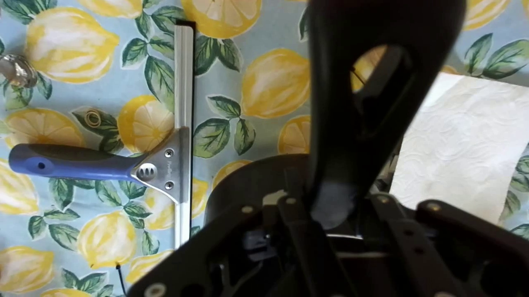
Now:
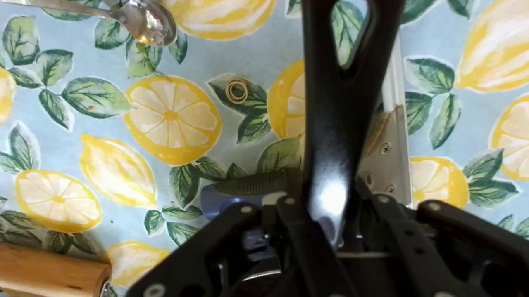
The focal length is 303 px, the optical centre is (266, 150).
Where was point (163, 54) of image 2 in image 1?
[33, 92]
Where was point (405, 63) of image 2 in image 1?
[207, 99]
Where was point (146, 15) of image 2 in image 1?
[15, 66]
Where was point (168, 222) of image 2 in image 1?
[50, 225]
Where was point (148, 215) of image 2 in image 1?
[32, 221]
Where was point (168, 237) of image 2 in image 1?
[51, 239]
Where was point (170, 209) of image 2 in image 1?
[51, 212]
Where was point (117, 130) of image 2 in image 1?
[0, 150]
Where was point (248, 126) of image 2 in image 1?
[106, 144]
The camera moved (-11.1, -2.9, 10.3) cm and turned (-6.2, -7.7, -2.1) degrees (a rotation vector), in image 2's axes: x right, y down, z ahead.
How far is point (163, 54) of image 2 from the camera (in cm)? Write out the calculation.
Match in image 1: (33, 92)
Lens distortion: small
Without the rotation = (33, 92) rotated by (6.2, 7.7, 2.1) degrees = (90, 56)
Disparity in x = 90 − 163 = -73 px
Pixels from centre = 90 − 266 = -176 px
Depth = (focal length × move right − pixels from centre × move ahead) / disparity = (303 × (-11.1) − (-176) × 10.3) / (-73) = (-3363.3 − (-1812.8)) / (-73) = -1550.5 / (-73) = 21.2 cm
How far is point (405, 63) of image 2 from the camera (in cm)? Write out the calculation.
Match in image 1: (207, 99)
Lens distortion: small
Without the rotation = (207, 99) rotated by (6.2, 7.7, 2.1) degrees = (250, 64)
Disparity in x = 250 − 405 = -155 px
Pixels from centre = 250 − 266 = -16 px
Depth = (focal length × move right − pixels from centre × move ahead) / disparity = (303 × (-11.1) − (-16) × 10.3) / (-155) = (-3363.3 − (-164.8)) / (-155) = -3198.5 / (-155) = 20.6 cm
